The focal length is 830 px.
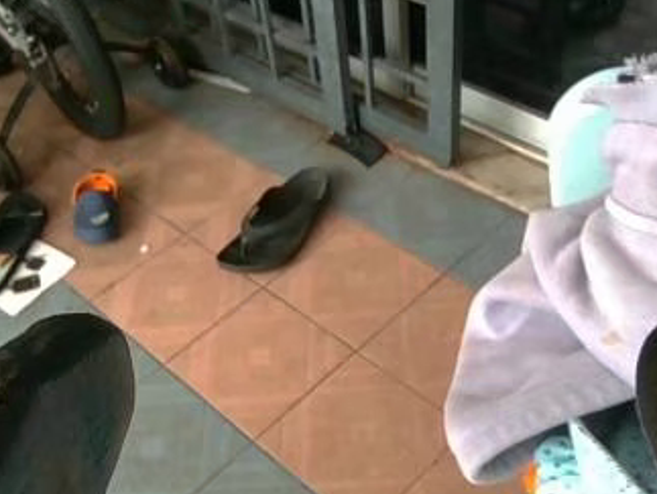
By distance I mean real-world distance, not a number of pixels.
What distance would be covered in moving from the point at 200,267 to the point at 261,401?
9.77 inches

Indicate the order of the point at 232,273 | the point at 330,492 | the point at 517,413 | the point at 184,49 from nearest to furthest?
the point at 517,413 → the point at 330,492 → the point at 232,273 → the point at 184,49

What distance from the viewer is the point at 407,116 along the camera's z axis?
1254mm

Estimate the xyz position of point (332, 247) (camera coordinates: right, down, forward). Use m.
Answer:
(0.004, 0.001, 1.169)

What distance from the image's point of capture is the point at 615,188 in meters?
0.252

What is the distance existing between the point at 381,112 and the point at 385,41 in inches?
4.11

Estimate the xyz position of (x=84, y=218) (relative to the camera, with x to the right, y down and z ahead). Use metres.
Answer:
(-0.356, -0.041, 1.206)

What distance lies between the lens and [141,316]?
112.3 centimetres

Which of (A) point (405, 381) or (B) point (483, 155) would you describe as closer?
(A) point (405, 381)

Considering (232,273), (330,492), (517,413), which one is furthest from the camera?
(232,273)

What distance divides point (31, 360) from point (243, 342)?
1.007 meters

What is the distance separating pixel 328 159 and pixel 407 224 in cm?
19.3

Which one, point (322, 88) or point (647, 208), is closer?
point (647, 208)

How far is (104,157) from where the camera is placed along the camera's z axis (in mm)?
1366

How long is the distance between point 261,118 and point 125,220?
293 mm

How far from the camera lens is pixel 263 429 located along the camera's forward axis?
0.986 m

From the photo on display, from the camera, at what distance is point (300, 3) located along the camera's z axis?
4.217 feet

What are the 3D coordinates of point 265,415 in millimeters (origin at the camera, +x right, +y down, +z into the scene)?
(-78, 207, 998)

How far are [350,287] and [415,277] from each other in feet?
0.292

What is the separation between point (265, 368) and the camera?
1.042 m

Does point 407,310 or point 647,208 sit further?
point 407,310

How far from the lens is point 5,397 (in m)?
0.071

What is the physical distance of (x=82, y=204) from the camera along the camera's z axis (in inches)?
47.79
